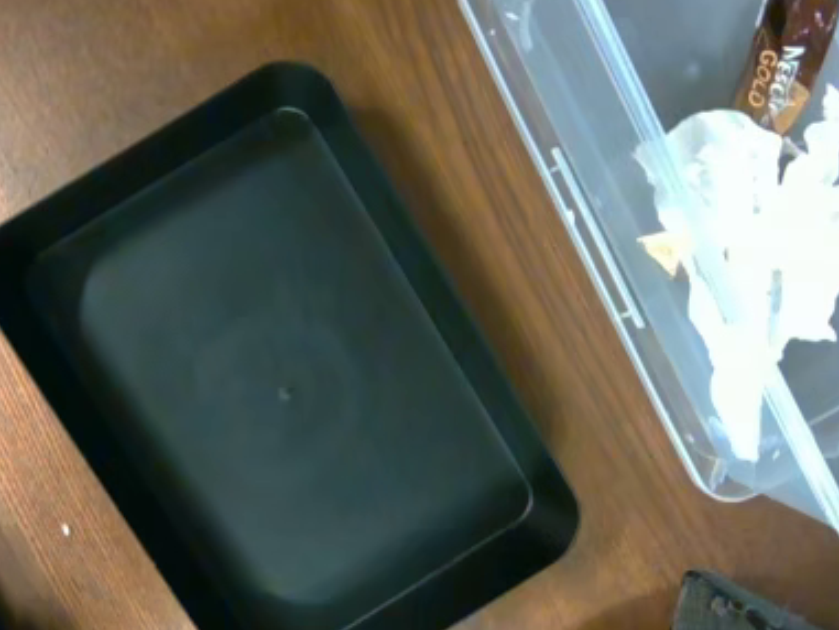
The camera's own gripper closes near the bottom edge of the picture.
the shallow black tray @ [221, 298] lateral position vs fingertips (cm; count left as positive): +5.6
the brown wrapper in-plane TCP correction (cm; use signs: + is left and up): -23.3, +7.0
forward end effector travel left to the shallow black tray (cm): 26.9
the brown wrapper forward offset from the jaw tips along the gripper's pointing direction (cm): 32.3
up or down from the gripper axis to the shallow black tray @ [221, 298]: down
